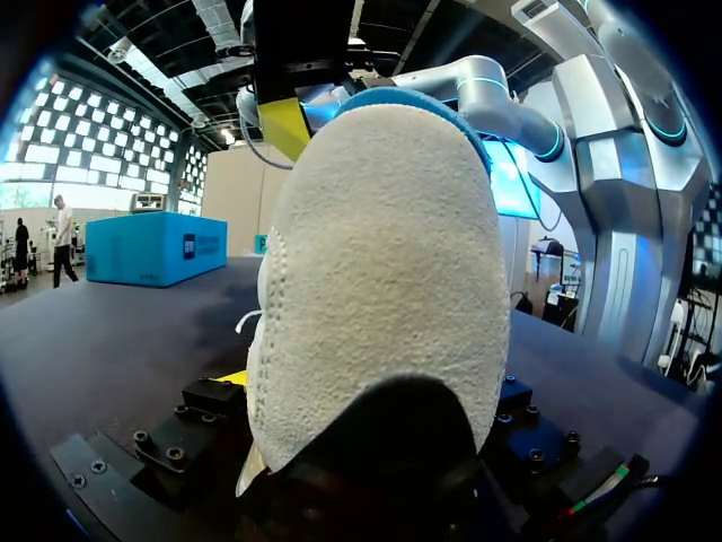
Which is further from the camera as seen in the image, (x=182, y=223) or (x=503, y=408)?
(x=182, y=223)

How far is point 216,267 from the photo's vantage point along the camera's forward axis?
593mm

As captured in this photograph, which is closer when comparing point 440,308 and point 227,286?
point 440,308

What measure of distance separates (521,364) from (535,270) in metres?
2.967

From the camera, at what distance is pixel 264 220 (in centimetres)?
228.8

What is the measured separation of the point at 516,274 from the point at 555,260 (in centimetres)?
55.1

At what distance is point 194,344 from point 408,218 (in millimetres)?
214

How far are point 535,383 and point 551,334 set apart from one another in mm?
160

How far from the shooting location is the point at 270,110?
89mm

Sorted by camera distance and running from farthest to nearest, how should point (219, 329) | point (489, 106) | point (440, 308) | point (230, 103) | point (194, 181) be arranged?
point (194, 181), point (230, 103), point (489, 106), point (219, 329), point (440, 308)

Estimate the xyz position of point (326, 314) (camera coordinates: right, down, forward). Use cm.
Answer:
(-0.6, 0.7, 4.6)

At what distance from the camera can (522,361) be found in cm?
18.1

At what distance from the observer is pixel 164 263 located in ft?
1.080

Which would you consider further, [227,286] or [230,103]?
[230,103]

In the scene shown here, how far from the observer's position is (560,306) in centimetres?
169.4

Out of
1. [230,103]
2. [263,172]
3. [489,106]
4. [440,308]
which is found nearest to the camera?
[440,308]

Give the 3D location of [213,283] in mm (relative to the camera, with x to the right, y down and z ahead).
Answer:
(-290, 15, 412)

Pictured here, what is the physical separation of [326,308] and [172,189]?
22.023 feet

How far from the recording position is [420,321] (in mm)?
45

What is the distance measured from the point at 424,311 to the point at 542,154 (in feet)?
2.204

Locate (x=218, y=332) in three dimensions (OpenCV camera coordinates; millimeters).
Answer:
(-142, 57, 206)

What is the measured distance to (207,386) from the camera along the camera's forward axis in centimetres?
6.3

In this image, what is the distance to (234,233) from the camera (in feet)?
7.568
